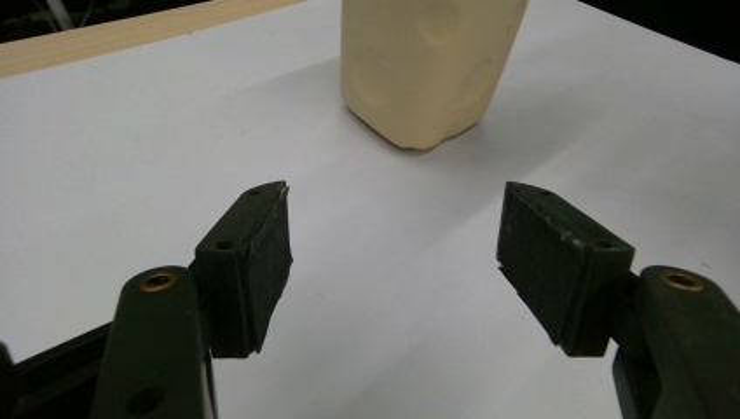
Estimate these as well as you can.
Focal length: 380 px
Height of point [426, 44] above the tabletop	74 mm.
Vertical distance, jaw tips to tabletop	73 mm.
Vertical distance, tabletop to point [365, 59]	50 mm.
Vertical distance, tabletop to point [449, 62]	66 mm.
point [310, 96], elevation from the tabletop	0 mm.
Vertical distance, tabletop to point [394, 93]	41 mm.
